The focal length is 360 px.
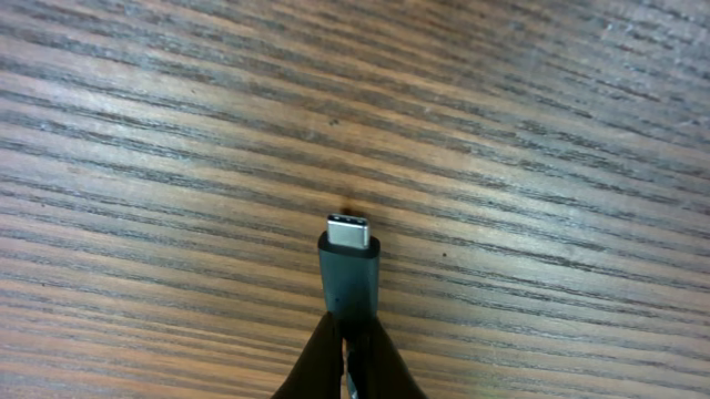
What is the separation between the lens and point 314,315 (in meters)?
0.092

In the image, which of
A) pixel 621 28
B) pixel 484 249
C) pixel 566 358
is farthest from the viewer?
pixel 566 358

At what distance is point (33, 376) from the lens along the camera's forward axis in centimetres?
12.4

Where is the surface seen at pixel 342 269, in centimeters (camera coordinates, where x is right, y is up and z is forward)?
(-0.2, -1.5, 7.4)

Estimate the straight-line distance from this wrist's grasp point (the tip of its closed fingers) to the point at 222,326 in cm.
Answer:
3.5

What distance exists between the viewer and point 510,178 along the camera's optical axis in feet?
0.209

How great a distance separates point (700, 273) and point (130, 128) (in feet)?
0.384

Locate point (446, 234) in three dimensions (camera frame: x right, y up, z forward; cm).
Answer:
(1.9, -0.7, 7.3)

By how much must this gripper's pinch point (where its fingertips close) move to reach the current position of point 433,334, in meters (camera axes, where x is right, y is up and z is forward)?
(0.022, -0.001, 0.001)

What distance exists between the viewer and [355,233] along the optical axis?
0.228 feet

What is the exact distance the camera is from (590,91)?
0.053 metres

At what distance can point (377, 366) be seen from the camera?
0.212 ft

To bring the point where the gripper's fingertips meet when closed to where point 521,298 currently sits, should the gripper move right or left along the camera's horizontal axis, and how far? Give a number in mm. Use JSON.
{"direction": "right", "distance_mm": 41}

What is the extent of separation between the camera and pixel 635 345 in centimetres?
9.5

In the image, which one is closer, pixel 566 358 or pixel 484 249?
pixel 484 249

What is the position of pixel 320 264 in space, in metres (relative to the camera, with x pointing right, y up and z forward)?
(-0.007, -0.014, 0.078)

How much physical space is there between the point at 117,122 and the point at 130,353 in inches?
3.31

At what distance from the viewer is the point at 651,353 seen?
97 millimetres

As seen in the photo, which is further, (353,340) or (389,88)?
(353,340)

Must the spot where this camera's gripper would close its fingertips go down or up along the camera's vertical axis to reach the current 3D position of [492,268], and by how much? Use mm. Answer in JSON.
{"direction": "up", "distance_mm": 19}

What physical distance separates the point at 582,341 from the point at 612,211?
1.86 inches

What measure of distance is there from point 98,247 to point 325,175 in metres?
0.057

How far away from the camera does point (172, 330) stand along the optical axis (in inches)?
3.97

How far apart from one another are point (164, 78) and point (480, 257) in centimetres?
6.8

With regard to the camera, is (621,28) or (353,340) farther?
(353,340)

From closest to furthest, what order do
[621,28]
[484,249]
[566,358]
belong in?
1. [621,28]
2. [484,249]
3. [566,358]
